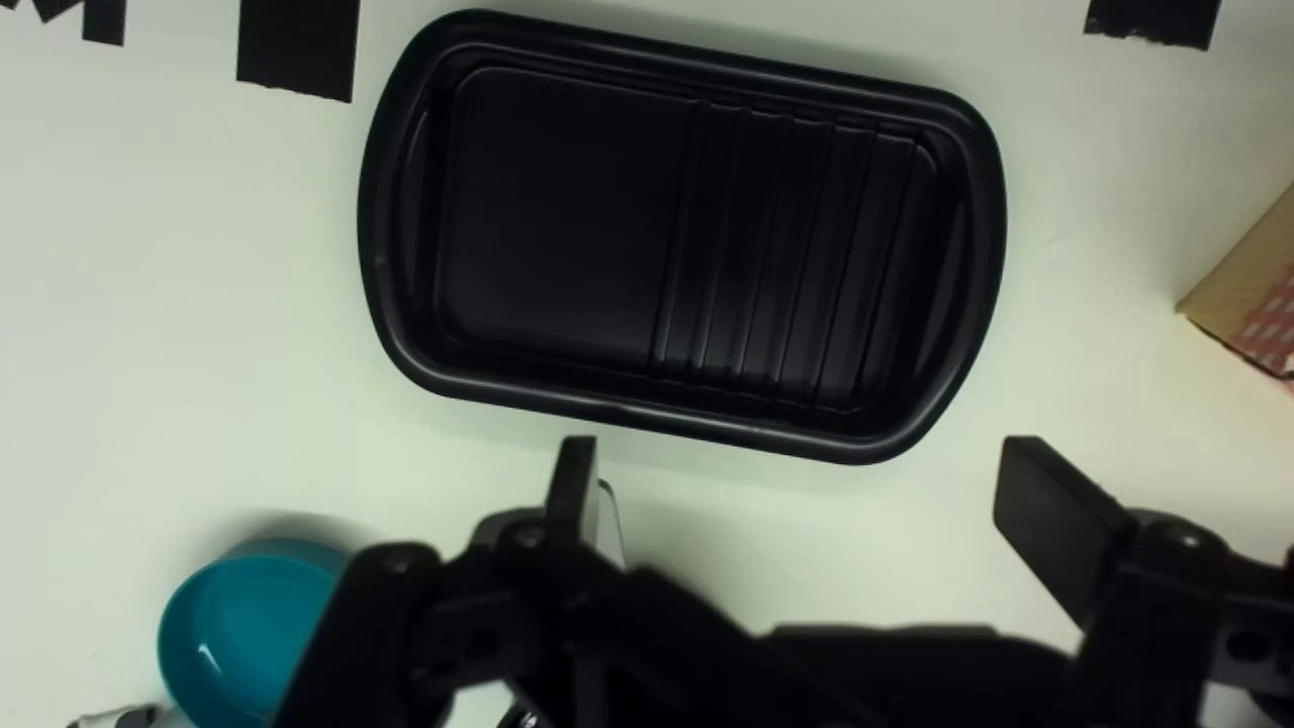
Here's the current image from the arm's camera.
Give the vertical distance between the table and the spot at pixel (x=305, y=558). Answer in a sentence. It's 0.015 metres up.
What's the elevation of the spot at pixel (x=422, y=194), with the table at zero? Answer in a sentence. It's 0.016 metres up.
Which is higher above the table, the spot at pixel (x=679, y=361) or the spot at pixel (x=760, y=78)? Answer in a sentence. The spot at pixel (x=760, y=78) is higher.
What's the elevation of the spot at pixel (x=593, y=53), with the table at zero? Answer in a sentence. Its height is 0.025 metres.
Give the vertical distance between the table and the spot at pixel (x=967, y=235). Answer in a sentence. Its height is 0.025 metres.
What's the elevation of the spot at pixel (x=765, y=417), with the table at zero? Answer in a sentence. It's 0.025 metres up.
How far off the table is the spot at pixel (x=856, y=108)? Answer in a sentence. It's 0.025 metres up.
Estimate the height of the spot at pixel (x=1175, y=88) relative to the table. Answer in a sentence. Its height is 0.000 metres.
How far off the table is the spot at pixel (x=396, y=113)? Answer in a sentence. It's 0.028 metres up.
